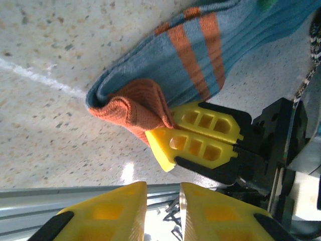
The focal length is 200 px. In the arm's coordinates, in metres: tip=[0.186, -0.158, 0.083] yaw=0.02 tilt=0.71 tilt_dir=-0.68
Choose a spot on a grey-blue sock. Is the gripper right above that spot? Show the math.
Grey-blue sock: at (200, 45)
Going straight down, the gripper lands at: (118, 122)
Error right in the image: about 0.068 m
Error up in the image: about 0.024 m
Image right, in the arm's axes = (cos(yaw), sin(yaw)) = (cos(0.02), sin(0.02)) = (1.000, 0.020)
Image up, in the arm's axes = (-sin(yaw), cos(yaw)) = (-0.020, 1.000)
Move = error right * image right + error up * image up = 0.068 * (1.000, 0.020) + 0.024 * (-0.020, 1.000) = (0.068, 0.025) m
New position = tip + move = (0.186, -0.158) + (0.068, 0.025) = (0.254, -0.133) m
Distance to move = sqrt(0.068^2 + 0.025^2) = 0.072 m
Lined up (within 0.02 m)? 0.072 >= 0.02, so no
